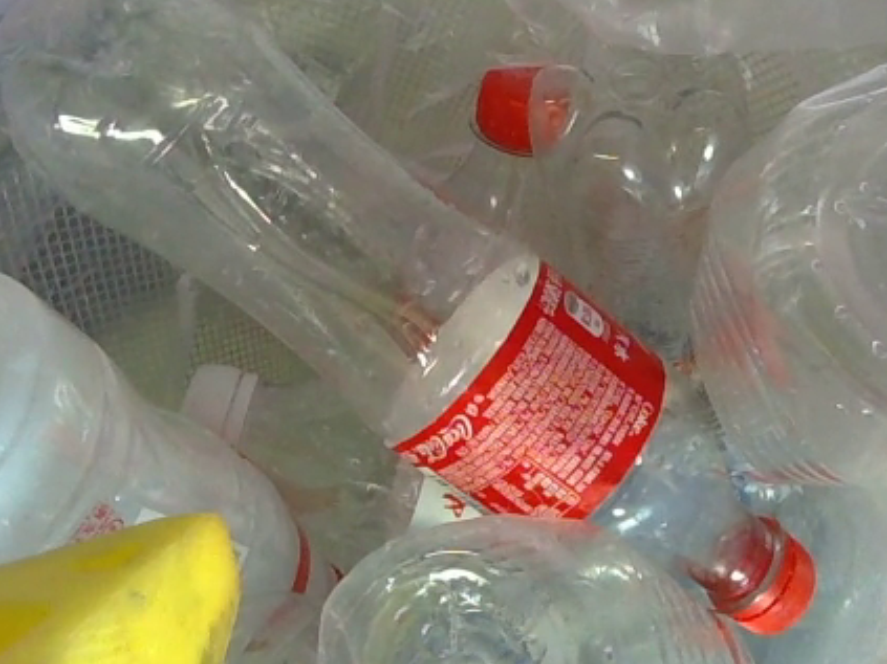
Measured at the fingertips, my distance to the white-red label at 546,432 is 95 millimetres.
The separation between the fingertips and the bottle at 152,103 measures 149 millimetres.
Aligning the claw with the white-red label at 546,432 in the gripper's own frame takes 4 millimetres to the left and 50 millimetres down.
